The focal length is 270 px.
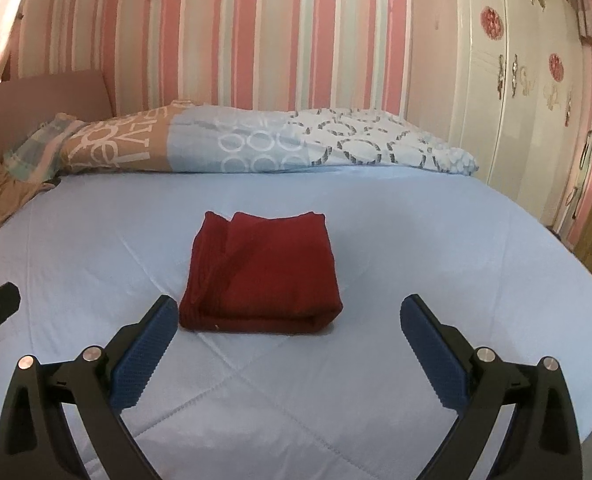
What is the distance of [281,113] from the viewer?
44.52 inches

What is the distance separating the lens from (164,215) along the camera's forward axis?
0.607m

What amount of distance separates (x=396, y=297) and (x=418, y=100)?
1.619 metres

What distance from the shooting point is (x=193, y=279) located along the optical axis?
386 mm

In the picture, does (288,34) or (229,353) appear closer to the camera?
(229,353)

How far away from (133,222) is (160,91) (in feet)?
4.775

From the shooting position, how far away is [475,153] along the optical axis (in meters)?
1.281

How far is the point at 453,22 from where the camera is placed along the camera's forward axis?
3.045 feet

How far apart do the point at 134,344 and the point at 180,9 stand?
2.033 metres

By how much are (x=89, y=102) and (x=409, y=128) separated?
1.925 m

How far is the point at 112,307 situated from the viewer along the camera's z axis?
34.3 cm

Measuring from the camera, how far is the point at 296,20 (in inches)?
52.31

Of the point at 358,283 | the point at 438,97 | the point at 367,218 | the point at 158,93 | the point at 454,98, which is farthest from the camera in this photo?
the point at 158,93

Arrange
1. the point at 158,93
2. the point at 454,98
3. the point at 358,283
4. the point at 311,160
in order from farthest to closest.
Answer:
the point at 158,93 > the point at 454,98 > the point at 311,160 > the point at 358,283

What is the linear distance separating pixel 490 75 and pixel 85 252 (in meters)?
1.908

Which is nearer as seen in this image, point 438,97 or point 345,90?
point 438,97

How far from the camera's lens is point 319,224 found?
1.592 feet

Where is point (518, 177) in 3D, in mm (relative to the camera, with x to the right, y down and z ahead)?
(1533, -390, 1372)

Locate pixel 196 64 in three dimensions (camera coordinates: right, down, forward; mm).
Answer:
(-654, -1152, 1432)

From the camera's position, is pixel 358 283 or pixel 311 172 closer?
pixel 358 283

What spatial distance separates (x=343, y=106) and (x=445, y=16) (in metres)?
0.955

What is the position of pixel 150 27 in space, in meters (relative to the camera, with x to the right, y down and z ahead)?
(-0.985, -1.432, 1.220)

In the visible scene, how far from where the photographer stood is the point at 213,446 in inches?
8.12
